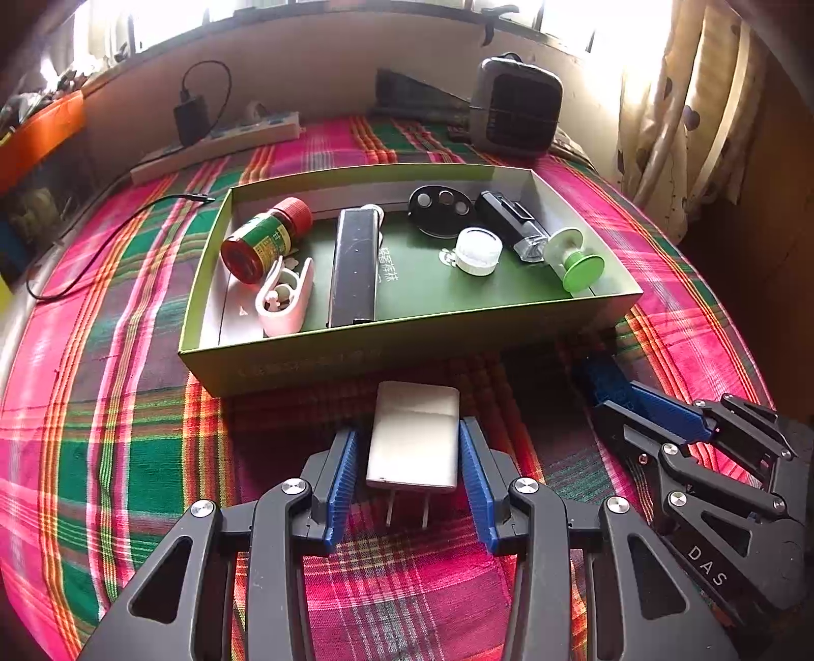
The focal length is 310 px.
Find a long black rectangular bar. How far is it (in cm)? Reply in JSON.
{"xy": [354, 270], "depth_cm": 14.7}
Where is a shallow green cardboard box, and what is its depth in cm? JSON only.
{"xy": [316, 366], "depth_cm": 12.4}
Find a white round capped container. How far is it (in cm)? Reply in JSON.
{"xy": [477, 252], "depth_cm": 17.5}
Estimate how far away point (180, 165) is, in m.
0.286
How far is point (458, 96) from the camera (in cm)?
36.6
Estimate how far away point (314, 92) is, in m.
0.357
